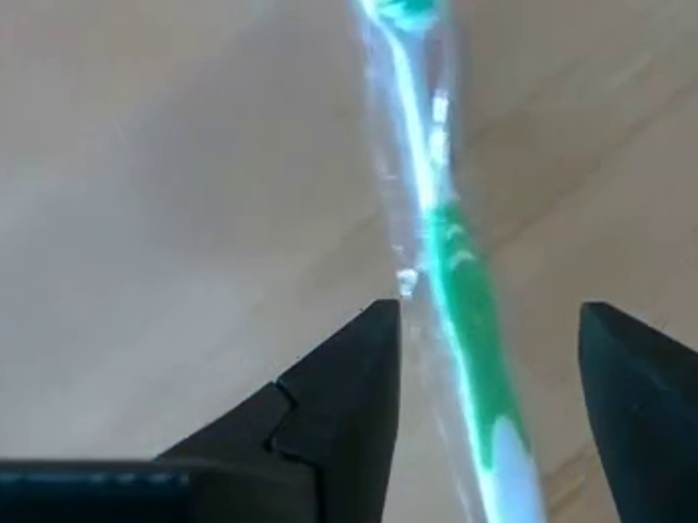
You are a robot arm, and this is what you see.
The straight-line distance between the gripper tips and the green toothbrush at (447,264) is 3 cm.
